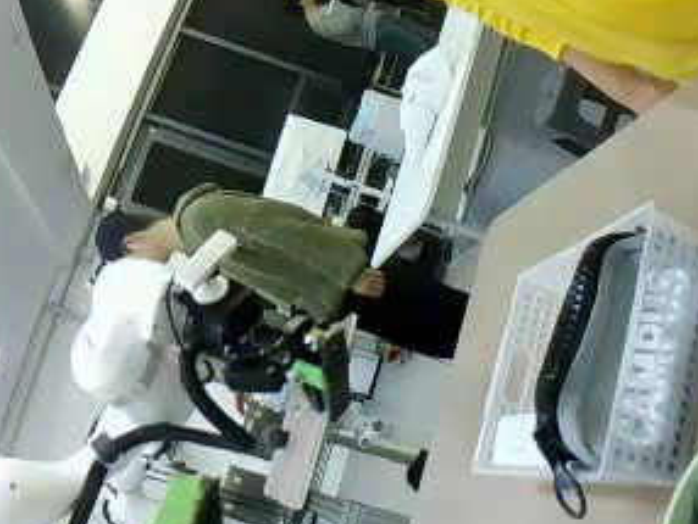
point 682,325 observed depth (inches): 23.7
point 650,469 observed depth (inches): 23.2
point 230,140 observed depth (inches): 212.7
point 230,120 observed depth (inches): 210.9
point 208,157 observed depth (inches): 214.4
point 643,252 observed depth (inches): 23.8
